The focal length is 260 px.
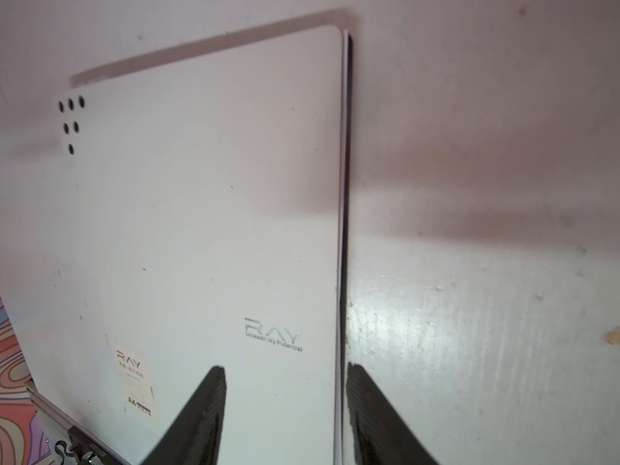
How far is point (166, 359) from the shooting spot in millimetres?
250

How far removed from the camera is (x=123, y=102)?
185 millimetres

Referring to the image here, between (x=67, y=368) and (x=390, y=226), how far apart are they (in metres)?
0.54

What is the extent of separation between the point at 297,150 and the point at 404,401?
0.15 m

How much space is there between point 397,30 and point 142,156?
0.18 metres

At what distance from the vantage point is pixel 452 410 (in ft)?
0.49

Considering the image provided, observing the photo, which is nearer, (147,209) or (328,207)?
(328,207)

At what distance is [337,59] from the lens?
12.5cm

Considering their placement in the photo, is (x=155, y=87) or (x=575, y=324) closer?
(x=575, y=324)

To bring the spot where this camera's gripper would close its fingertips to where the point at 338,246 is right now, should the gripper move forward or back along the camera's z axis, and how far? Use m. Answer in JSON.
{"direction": "forward", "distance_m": 0.056}

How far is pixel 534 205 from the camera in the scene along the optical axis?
11.4 cm

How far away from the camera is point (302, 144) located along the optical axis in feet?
0.46

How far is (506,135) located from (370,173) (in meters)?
0.05

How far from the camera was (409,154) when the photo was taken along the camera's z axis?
125mm

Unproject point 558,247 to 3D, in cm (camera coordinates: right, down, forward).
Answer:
(9.8, 0.6, 11.5)

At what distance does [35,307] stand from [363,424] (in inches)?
21.44

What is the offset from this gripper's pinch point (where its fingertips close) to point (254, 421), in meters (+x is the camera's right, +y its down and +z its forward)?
(-0.038, 0.101, 0.126)

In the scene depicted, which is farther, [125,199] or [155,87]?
[125,199]

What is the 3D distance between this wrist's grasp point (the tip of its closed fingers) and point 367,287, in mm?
73

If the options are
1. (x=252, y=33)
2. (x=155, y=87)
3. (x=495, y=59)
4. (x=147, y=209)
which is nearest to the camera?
(x=495, y=59)

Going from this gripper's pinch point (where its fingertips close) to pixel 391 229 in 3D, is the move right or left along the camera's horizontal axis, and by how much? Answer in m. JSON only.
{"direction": "right", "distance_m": 0.051}

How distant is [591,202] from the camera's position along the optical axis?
107 mm

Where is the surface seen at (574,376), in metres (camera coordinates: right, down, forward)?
(0.113, 0.058, 0.125)

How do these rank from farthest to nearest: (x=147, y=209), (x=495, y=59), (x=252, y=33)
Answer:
(x=147, y=209) > (x=252, y=33) > (x=495, y=59)

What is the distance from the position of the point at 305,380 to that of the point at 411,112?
0.17m

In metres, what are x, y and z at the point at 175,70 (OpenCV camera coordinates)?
(-0.087, -0.098, 0.159)

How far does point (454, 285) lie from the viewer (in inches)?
5.24
